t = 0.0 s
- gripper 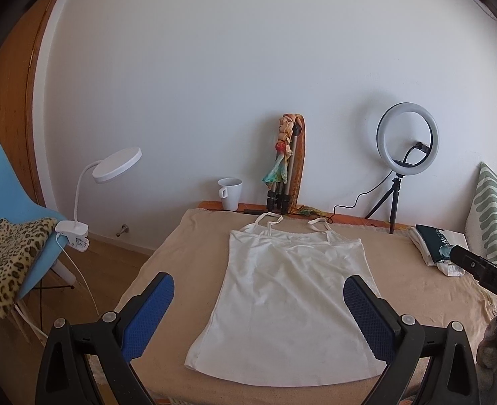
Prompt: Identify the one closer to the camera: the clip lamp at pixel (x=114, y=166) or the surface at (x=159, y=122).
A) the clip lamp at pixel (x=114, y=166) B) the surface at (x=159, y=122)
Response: A) the clip lamp at pixel (x=114, y=166)

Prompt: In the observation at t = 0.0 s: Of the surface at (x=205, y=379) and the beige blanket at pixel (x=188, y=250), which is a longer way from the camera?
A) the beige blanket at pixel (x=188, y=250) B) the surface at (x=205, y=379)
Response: A) the beige blanket at pixel (x=188, y=250)

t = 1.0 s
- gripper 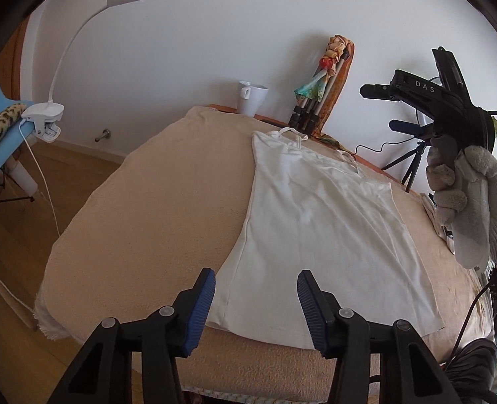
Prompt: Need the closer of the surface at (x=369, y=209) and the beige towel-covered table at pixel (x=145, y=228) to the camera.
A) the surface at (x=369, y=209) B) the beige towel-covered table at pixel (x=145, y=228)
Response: B) the beige towel-covered table at pixel (x=145, y=228)

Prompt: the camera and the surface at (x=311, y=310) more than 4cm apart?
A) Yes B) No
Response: A) Yes

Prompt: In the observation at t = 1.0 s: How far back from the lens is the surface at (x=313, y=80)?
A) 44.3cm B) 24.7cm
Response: A) 44.3cm

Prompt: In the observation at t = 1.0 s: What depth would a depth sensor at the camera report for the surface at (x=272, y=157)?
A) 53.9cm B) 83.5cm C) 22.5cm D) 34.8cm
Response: D) 34.8cm

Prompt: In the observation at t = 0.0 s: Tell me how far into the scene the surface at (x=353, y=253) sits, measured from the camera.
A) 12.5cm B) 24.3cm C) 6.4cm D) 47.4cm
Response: D) 47.4cm

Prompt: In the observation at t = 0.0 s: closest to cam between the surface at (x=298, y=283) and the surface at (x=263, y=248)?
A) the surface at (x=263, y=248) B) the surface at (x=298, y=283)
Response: B) the surface at (x=298, y=283)

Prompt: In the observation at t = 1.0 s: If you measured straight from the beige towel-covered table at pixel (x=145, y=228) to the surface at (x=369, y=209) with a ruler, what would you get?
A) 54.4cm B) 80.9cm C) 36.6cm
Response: C) 36.6cm

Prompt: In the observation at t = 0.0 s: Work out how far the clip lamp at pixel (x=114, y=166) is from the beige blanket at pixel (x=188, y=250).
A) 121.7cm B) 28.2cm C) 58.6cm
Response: B) 28.2cm

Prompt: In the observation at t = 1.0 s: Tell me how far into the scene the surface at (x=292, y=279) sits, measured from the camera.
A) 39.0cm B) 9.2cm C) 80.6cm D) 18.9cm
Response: D) 18.9cm

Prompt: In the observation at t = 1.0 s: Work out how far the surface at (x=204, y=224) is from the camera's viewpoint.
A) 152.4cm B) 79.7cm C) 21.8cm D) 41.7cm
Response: C) 21.8cm

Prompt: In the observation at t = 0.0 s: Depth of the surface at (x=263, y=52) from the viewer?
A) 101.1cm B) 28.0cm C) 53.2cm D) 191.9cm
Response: C) 53.2cm

